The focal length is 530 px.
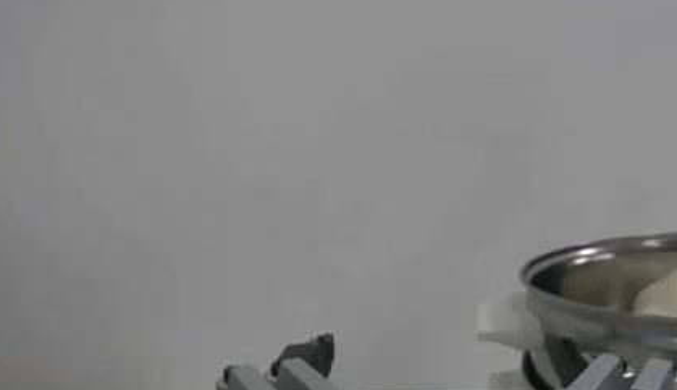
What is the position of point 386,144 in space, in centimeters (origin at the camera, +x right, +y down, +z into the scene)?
(6.1, -6.0, 65.2)

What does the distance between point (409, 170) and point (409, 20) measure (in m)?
0.177

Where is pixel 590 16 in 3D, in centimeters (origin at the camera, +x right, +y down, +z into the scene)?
(30.0, -21.2, 60.9)

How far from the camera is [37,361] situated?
0.728 metres

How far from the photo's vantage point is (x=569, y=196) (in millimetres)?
630

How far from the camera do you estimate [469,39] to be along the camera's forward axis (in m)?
0.630

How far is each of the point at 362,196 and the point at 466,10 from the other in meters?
0.253

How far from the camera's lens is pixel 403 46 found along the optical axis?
0.640 m

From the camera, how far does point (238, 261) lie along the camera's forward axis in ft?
2.251

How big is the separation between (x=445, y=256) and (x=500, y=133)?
165mm

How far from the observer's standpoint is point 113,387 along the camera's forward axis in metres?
0.719

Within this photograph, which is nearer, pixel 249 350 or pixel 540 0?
pixel 540 0

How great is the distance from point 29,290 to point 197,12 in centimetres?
40.7

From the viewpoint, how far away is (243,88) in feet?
2.192

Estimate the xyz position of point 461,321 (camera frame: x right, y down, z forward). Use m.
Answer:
(0.157, 0.160, 0.658)

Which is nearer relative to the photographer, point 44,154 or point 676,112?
point 676,112

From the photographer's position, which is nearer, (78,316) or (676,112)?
(676,112)

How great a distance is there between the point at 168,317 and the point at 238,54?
339 millimetres

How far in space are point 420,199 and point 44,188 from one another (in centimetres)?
46.5

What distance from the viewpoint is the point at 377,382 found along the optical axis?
0.678m

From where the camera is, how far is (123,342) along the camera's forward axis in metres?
0.712
